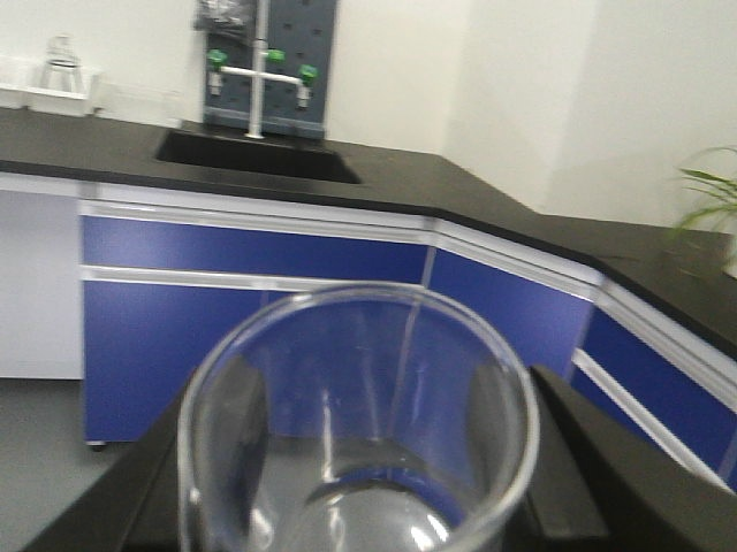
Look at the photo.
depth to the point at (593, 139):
1.43 metres
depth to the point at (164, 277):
1.29 metres
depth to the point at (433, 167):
1.87 metres
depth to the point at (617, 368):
1.13 metres
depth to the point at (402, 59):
1.98 metres
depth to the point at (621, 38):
1.36 metres
